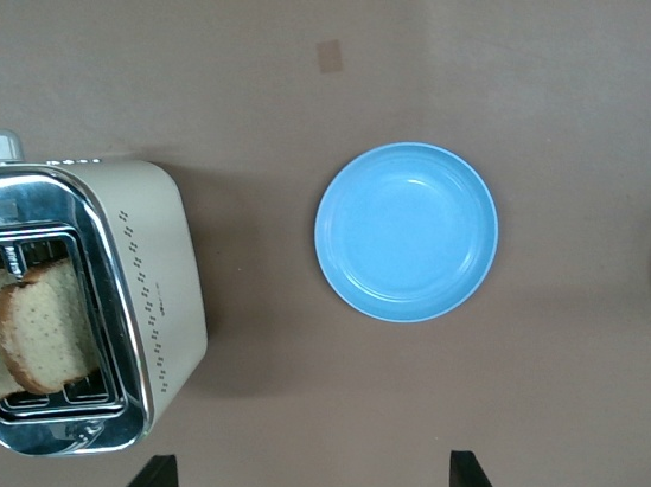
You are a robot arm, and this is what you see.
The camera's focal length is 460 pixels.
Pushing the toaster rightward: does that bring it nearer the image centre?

yes

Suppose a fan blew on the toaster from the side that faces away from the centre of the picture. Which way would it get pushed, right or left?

right

